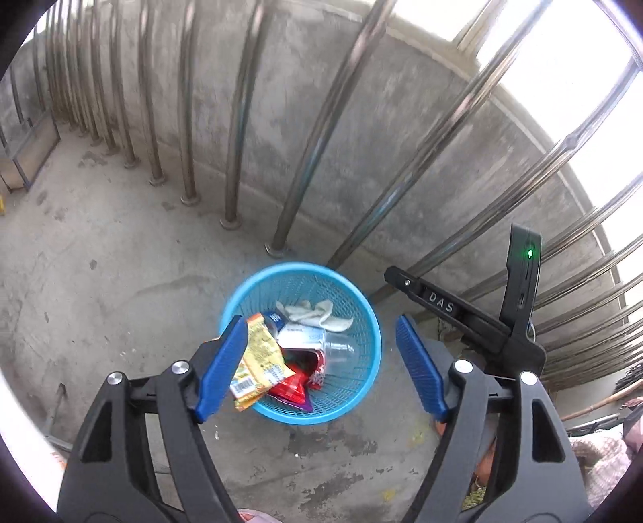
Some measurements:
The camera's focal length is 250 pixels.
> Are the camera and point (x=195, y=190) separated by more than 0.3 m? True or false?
True.
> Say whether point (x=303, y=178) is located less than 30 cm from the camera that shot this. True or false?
False.
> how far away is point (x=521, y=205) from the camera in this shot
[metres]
Its depth is about 0.407 m.
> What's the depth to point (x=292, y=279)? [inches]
Roughly 16.6 in.
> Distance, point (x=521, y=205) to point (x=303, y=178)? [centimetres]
That's roughly 47.2 cm.
